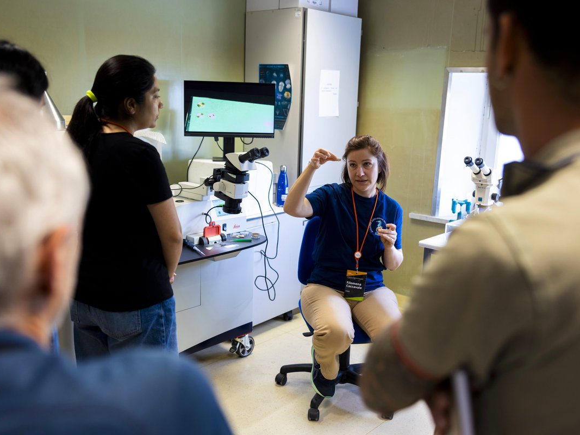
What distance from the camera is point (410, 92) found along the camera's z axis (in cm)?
391

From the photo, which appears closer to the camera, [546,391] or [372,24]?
[546,391]

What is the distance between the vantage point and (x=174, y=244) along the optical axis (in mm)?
1781

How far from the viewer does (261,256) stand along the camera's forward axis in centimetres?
336

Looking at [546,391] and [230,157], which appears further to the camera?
[230,157]

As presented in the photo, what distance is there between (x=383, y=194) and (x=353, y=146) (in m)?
0.29

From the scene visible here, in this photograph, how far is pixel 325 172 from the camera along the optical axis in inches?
150

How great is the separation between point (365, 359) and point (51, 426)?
43cm

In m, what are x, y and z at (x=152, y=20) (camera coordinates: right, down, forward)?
(-0.85, -1.22, 3.31)

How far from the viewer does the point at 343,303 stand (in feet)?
8.29

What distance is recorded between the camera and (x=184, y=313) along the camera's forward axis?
2860 millimetres

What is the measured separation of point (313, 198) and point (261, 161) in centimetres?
95

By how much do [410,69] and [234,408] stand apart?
8.64ft

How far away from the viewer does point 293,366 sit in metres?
2.90

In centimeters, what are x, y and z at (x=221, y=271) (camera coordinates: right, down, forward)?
(-39, 30, 301)

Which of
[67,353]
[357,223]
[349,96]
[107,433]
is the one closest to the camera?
[107,433]

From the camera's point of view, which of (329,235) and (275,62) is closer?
(329,235)

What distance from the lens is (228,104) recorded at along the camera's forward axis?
3266mm

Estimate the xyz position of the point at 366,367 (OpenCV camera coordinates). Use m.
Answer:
(0.10, 0.20, 0.73)

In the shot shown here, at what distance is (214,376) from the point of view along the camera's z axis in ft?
9.71

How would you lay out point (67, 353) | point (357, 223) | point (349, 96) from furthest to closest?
1. point (349, 96)
2. point (357, 223)
3. point (67, 353)

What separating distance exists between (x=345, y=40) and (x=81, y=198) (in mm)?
3516

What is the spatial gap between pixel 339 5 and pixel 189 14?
1066 mm
